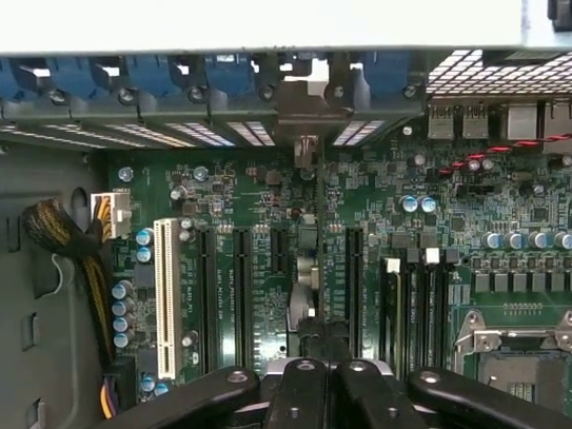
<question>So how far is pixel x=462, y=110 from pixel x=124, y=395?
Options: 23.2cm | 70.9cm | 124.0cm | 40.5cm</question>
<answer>23.2cm</answer>
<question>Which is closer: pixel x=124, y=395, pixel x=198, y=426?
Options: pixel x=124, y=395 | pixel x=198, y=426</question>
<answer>pixel x=198, y=426</answer>
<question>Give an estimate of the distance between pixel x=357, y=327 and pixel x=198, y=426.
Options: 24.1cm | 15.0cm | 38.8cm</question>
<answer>15.0cm</answer>
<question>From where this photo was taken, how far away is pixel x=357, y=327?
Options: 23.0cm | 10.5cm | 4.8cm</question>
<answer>23.0cm</answer>
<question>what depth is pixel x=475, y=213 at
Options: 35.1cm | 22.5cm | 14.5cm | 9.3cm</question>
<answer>22.5cm</answer>
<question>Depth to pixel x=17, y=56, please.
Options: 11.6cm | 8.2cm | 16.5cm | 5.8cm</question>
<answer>8.2cm</answer>
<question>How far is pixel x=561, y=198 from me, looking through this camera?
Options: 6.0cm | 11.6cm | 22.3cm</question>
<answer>22.3cm</answer>
